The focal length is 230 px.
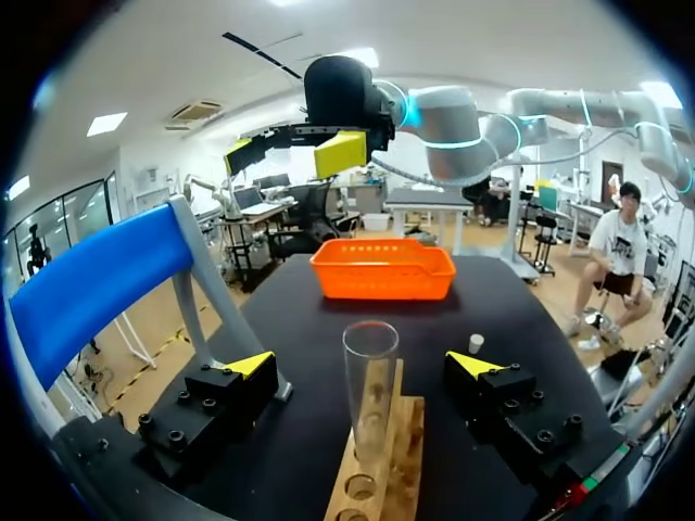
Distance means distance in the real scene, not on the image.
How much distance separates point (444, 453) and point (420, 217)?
4.180 metres

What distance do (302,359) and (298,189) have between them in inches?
142.97

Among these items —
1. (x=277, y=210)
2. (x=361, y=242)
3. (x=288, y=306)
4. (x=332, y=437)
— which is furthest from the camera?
(x=277, y=210)

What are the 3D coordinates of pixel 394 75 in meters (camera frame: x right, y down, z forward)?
(0.558, -3.005, 2.546)

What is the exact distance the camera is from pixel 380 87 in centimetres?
24.8

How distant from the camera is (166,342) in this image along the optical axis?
4.544ft

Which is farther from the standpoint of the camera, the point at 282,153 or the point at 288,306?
the point at 282,153

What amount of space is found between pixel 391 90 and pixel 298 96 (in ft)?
13.054

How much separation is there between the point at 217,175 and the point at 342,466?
20.492ft

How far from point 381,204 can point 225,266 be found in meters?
2.700

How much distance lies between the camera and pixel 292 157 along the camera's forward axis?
4937mm

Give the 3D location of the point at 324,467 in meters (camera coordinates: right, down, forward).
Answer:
(-0.037, 0.211, 0.179)

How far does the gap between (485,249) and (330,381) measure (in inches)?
109.48

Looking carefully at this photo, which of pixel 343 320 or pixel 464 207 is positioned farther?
pixel 464 207

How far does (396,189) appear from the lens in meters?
2.585

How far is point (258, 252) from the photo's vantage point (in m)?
2.375

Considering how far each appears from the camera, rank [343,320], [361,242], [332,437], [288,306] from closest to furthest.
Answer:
[332,437] → [343,320] → [288,306] → [361,242]

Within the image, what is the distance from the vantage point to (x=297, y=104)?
3460 mm

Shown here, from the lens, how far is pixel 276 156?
4.983 m

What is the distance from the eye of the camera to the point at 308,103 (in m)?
0.194

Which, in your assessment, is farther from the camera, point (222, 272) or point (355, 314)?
point (222, 272)

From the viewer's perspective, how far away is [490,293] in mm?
466

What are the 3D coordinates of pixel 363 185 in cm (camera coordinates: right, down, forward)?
(8.2, -141.7, 360.4)
